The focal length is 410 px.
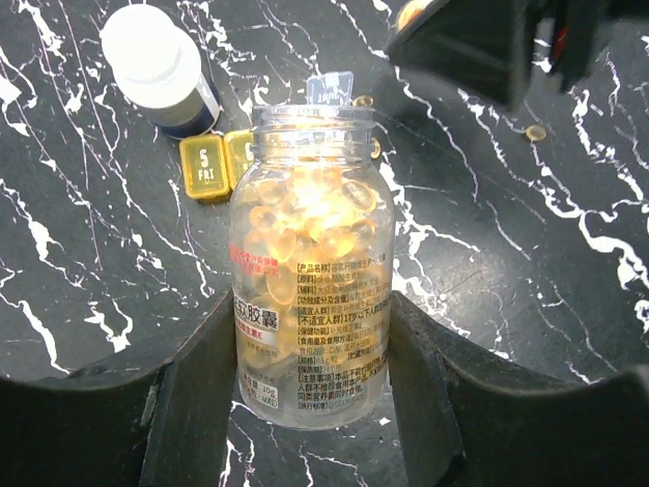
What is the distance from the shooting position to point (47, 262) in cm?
28.1

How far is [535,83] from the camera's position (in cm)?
30.9

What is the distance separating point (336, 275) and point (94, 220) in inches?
9.60

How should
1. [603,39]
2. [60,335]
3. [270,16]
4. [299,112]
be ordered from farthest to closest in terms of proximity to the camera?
1. [270,16]
2. [60,335]
3. [603,39]
4. [299,112]

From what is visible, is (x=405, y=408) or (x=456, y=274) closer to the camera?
(x=405, y=408)

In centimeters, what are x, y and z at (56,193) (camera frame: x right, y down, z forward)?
(-19.1, -3.6, 28.4)

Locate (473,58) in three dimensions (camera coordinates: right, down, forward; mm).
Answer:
(69, -86, 190)

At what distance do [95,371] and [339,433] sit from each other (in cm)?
24.4

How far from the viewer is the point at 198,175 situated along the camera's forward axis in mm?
267

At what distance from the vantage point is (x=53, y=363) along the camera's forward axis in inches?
10.90

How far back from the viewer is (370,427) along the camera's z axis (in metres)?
0.287

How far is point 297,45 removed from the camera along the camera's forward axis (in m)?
0.301

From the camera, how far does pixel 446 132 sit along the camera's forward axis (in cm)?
30.3

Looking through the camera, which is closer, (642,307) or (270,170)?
(270,170)

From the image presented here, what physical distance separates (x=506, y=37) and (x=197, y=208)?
0.214 metres

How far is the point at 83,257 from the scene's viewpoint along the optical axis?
283 mm

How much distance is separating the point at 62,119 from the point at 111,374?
285 mm

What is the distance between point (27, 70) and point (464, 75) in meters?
0.300

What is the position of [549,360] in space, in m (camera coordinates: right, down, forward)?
(0.165, 0.086, 0.297)

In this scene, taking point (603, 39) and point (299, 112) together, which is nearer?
point (299, 112)

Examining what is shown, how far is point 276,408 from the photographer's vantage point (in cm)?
11.8

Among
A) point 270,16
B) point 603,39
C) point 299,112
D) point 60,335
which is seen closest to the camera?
point 299,112

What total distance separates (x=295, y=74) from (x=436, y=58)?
0.124 metres
